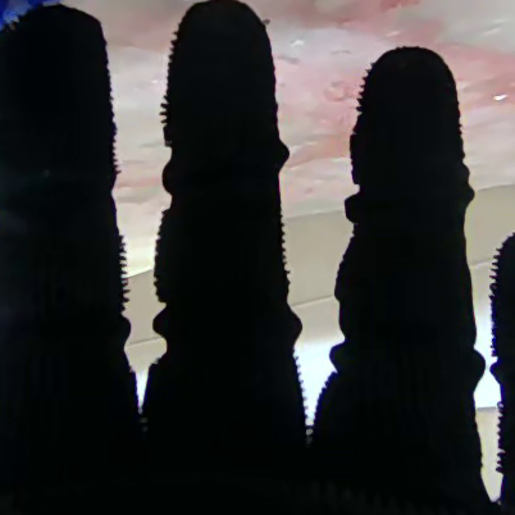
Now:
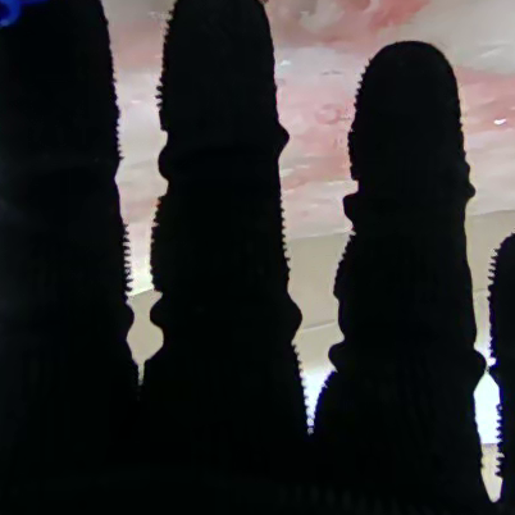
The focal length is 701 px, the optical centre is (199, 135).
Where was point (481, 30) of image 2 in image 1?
[484, 9]
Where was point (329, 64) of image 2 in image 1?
[340, 44]
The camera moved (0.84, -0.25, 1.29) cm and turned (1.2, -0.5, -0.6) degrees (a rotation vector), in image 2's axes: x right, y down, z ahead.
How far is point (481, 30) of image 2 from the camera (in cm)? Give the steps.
Match in image 1: (484, 9)
Lens distortion: small
With the camera's turn undone = (484, 9) rotated by (-1.2, 0.5, 0.6) degrees = (491, 27)
Disparity in x = 491 - 481 = 10 px
Pixels from centre = 491 - 199 = 292 px
Depth = (focal length * move right - pixels from centre * move ahead) / disparity = (701 * 0.84 - 292 * 1.29) / 10 = (588.84 - 376.68) / 10 = 212.16 / 10 = 21.2 cm
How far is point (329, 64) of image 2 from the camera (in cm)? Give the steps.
Match in image 1: (340, 44)
Lens distortion: small
With the camera's turn undone = (340, 44) rotated by (-1.2, 0.5, 0.6) degrees = (347, 60)
Disparity in x = 347 - 329 = 18 px
Pixels from centre = 347 - 199 = 148 px
Depth = (focal length * move right - pixels from centre * move ahead) / disparity = (701 * 0.84 - 148 * 1.29) / 18 = (588.84 - 190.92) / 18 = 397.92 / 18 = 22.1 cm
